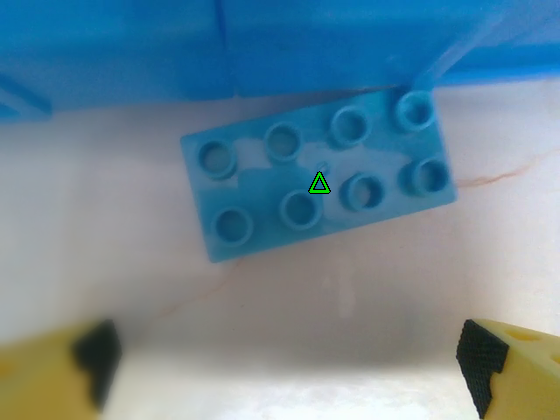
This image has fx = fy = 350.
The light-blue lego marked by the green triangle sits eight centimetres from the camera.
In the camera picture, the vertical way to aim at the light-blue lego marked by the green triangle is up.
